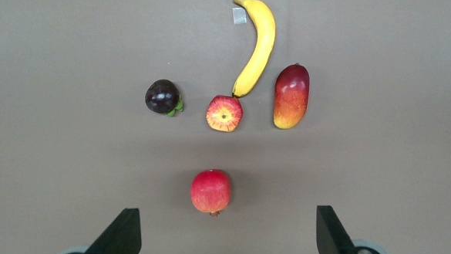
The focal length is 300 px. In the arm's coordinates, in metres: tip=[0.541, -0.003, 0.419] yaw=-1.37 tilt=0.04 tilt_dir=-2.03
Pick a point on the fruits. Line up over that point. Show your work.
Fruits: pixel (210, 191)
Spot straight below the gripper: (237, 112)
Offset right in the image: about -0.051 m
Offset up in the image: about -0.140 m
Image right, in the arm's axes = (cos(yaw), sin(yaw)) = (cos(-1.37), sin(-1.37)) = (0.199, -0.980)
Image up, in the arm's axes = (-sin(yaw), cos(yaw)) = (0.980, 0.199)
Move = offset right * image right + offset up * image up = -0.051 * (0.199, -0.980) + (-0.140) * (0.980, 0.199) = (-0.147, 0.022) m
Target = tip + move = (0.541, -0.003) + (-0.147, 0.022) = (0.394, 0.019) m
Length of the move = sqrt((-0.147)^2 + 0.022^2) = 0.149 m
Lined up already (within 0.02 m)? 0.149 >= 0.02, so no
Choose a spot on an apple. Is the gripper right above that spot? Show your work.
Apple: pixel (224, 113)
Spot straight below the gripper: (237, 112)
Offset right in the image: about -0.023 m
Offset up in the image: about -0.001 m
Image right, in the arm's axes = (cos(yaw), sin(yaw)) = (cos(-1.37), sin(-1.37)) = (0.199, -0.980)
Image up, in the arm's axes = (-sin(yaw), cos(yaw)) = (0.980, 0.199)
Move = offset right * image right + offset up * image up = -0.023 * (0.199, -0.980) + (-0.001) * (0.980, 0.199) = (-0.006, 0.022) m
Target = tip + move = (0.541, -0.003) + (-0.006, 0.022) = (0.535, 0.019) m
Length of the move = sqrt((-0.006)^2 + 0.022^2) = 0.023 m
Lined up (within 0.02 m)? 0.023 >= 0.02, so no
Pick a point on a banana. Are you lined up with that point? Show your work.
Banana: pixel (257, 48)
Spot straight below the gripper: (237, 112)
Offset right in the image: about 0.039 m
Offset up in the image: about 0.115 m
Image right, in the arm's axes = (cos(yaw), sin(yaw)) = (cos(-1.37), sin(-1.37)) = (0.199, -0.980)
Image up, in the arm's axes = (-sin(yaw), cos(yaw)) = (0.980, 0.199)
Move = offset right * image right + offset up * image up = 0.039 * (0.199, -0.980) + 0.115 * (0.980, 0.199) = (0.120, -0.015) m
Target = tip + move = (0.541, -0.003) + (0.120, -0.015) = (0.661, -0.018) m
Length of the move = sqrt(0.120^2 + (-0.015)^2) = 0.121 m
Lined up (within 0.02 m)? 0.121 >= 0.02, so no
